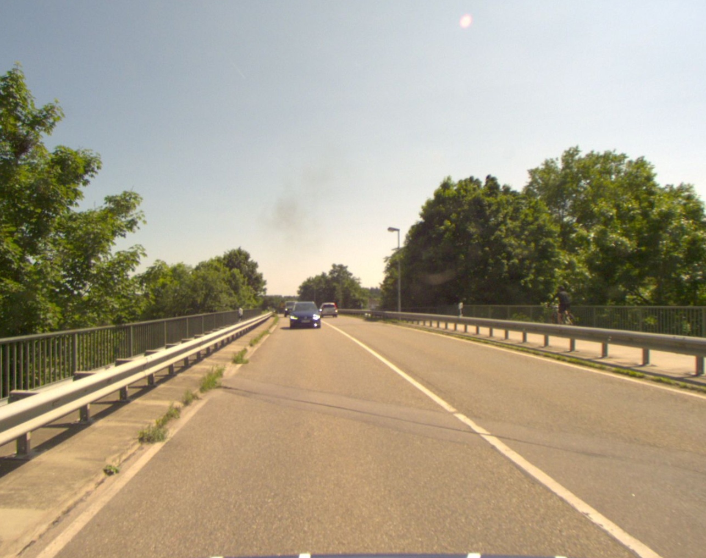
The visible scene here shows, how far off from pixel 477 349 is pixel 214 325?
10470mm

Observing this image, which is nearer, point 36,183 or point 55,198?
point 55,198

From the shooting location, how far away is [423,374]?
10.3 m

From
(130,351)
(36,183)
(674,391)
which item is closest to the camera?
(674,391)

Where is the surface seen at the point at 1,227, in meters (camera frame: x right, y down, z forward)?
(-7.28, -1.07, 9.72)

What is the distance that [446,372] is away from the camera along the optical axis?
1053cm

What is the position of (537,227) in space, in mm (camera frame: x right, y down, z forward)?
(13662, -3813, 39751)

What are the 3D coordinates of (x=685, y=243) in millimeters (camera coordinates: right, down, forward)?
(13107, -1353, 21538)

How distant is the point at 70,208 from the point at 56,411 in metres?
7.31

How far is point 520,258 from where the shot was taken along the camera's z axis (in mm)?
37877

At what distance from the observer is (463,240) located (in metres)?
43.1

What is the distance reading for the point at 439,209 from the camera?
134 feet

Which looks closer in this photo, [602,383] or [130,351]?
[602,383]

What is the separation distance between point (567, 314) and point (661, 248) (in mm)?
7116

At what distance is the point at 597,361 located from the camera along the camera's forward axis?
1134 cm

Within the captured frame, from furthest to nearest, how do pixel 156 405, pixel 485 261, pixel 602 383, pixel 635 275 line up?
1. pixel 485 261
2. pixel 635 275
3. pixel 602 383
4. pixel 156 405

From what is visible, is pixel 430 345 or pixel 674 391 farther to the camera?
pixel 430 345

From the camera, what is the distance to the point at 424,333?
21373 mm

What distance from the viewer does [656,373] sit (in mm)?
9698

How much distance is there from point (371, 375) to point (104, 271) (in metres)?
5.80

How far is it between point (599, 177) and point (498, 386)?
154 ft

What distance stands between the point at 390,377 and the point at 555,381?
9.85ft

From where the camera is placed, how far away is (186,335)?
48.4ft
